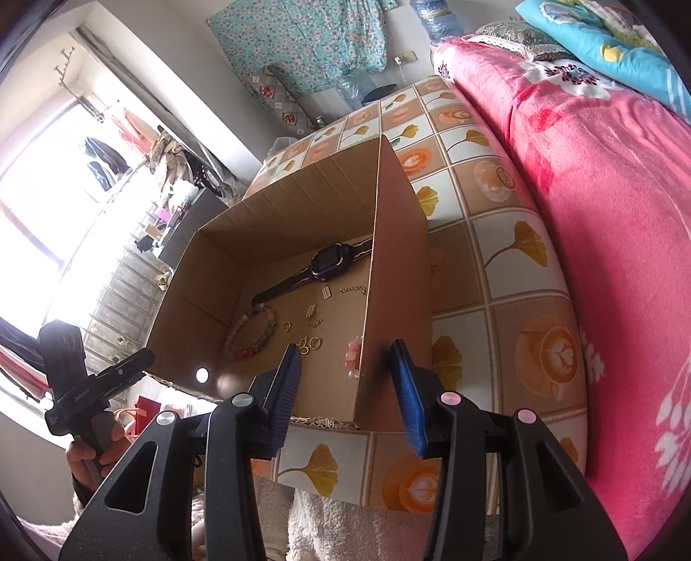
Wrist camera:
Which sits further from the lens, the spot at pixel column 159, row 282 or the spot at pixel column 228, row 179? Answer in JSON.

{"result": "spot at pixel column 159, row 282"}

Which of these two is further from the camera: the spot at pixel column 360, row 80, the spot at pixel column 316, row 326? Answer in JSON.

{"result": "spot at pixel column 360, row 80"}

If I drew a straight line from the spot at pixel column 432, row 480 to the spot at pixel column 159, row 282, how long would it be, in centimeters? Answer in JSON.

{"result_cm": 271.3}

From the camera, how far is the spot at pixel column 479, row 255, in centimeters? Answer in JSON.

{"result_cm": 21.8}

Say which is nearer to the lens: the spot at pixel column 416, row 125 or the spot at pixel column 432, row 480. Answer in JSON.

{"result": "spot at pixel column 432, row 480"}

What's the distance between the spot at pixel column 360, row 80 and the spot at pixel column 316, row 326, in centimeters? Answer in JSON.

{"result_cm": 192.0}

